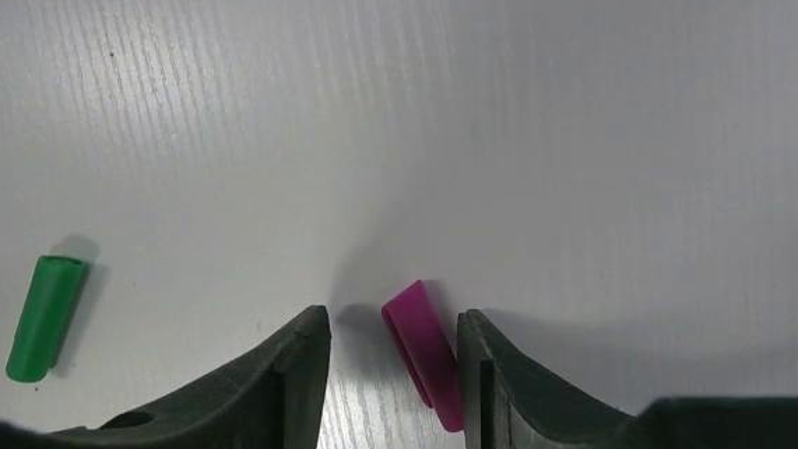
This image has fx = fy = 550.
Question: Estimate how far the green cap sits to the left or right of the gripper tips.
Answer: Should be 10.0 cm left.

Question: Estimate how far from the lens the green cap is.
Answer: It's roughly 15.7 cm from the lens.

